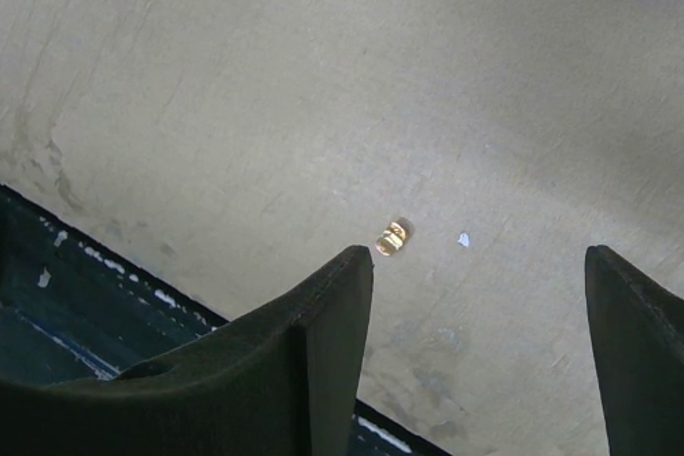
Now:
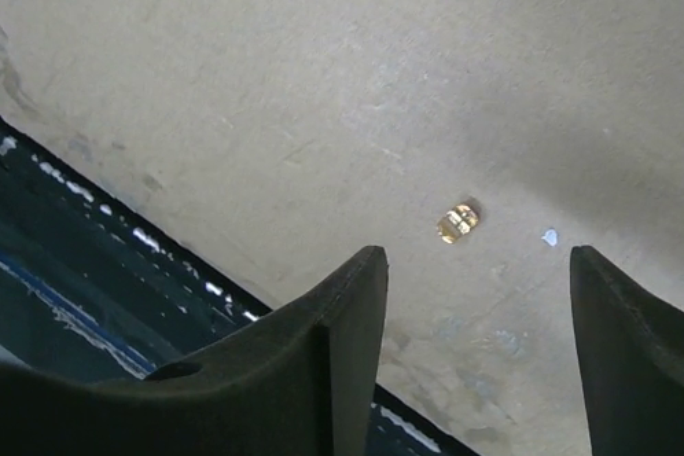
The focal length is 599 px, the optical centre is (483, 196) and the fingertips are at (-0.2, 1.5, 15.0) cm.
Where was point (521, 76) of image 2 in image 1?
[420, 116]
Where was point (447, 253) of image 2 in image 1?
[389, 267]
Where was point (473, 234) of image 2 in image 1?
[406, 247]
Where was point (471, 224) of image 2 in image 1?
[403, 238]
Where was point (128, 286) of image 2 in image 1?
[152, 341]
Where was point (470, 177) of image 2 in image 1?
[397, 201]
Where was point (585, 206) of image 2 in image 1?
[485, 209]
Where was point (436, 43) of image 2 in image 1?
[357, 102]
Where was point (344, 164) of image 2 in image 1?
[305, 207]
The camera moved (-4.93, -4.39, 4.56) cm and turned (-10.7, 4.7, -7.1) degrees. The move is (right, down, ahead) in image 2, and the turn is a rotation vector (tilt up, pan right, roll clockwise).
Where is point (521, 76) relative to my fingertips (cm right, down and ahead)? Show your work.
Match in image 1: (420, 116)
Lens distortion: small
With the camera's turn undone = (420, 116) rotated by (10.7, -4.7, 7.1) degrees = (384, -15)
Disparity in x = 384 - 521 = -137 px
Pixels from centre = 384 - 483 = -99 px
Depth = (focal length * move right - pixels from centre * move ahead) / disparity = (599 * (-4.93) - (-99) * 4.56) / (-137) = (-2953.07 - (-451.44)) / (-137) = -2501.63 / (-137) = 18.3 cm
Right of the camera = (x - centre x) * depth / focal length = (521 - 483) * 18.3 / 599 = 1.2 cm
Down from the camera = (y - centre y) * depth / focal length = (76 - 196) * 18.3 / 599 = -3.7 cm
From the fingertips = (right, down, depth) - fingertips = (1.2, -3.7, 18.3) - (-0.2, 1.5, 15.0) = (1.4, -5.2, 3.3) cm
Would closing now pinch that exact spot? no
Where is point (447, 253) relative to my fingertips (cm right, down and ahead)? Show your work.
Match in image 1: (389, 267)
Lens distortion: small
With the camera's turn undone = (389, 267) rotated by (10.7, -4.7, 7.1) degrees = (337, 140)
Disparity in y = 140 - 253 = -113 px
Pixels from centre = 140 - 196 = -56 px
Depth = (focal length * move down - pixels from centre * move ahead) / disparity = (599 * (-4.39) - (-56) * 4.56) / (-113) = (-2629.61 - (-255.36)) / (-113) = -2374.25 / (-113) = 21.0 cm
Right of the camera = (x - centre x) * depth / focal length = (447 - 483) * 21.0 / 599 = -1.3 cm
Down from the camera = (y - centre y) * depth / focal length = (253 - 196) * 21.0 / 599 = 2.0 cm
From the fingertips = (right, down, depth) - fingertips = (-1.3, 2.0, 21.0) - (-0.2, 1.5, 15.0) = (-1.1, 0.5, 6.0) cm
Would closing now pinch that exact spot? no
